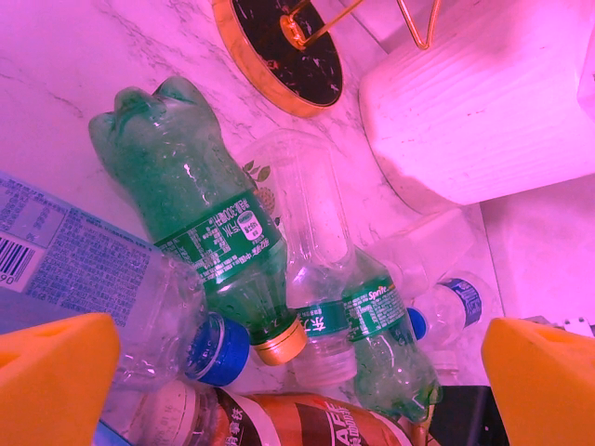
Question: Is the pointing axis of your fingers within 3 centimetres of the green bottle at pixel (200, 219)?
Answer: no

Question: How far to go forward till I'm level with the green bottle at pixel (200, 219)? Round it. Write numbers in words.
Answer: eight centimetres

